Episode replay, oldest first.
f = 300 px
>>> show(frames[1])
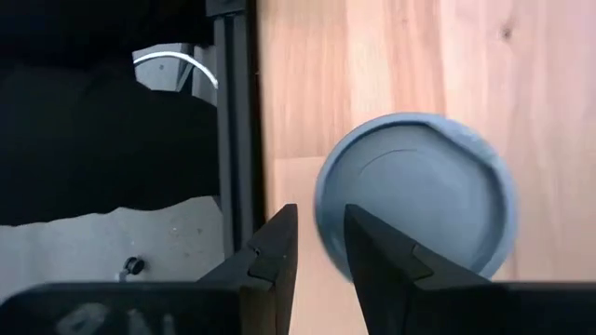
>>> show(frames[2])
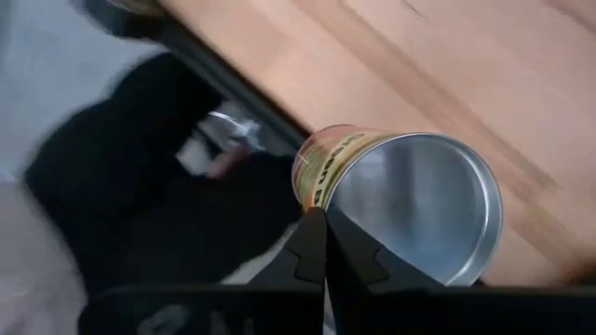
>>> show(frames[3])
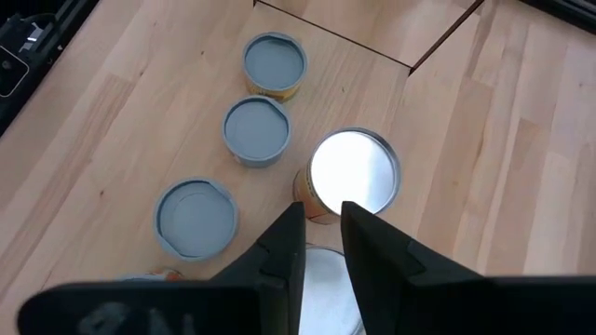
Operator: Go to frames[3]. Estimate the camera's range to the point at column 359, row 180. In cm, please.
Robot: 21.6
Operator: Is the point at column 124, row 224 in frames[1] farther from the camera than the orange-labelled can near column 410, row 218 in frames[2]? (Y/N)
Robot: Y.
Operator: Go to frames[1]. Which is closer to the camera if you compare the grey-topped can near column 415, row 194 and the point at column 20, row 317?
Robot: point at column 20, row 317
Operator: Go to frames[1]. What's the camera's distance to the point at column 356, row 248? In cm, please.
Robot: 9.2
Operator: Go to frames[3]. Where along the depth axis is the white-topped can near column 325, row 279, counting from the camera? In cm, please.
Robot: 19.9
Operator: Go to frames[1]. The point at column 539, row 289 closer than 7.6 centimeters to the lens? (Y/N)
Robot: Y.
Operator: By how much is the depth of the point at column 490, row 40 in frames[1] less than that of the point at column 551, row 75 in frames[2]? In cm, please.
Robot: 5.8
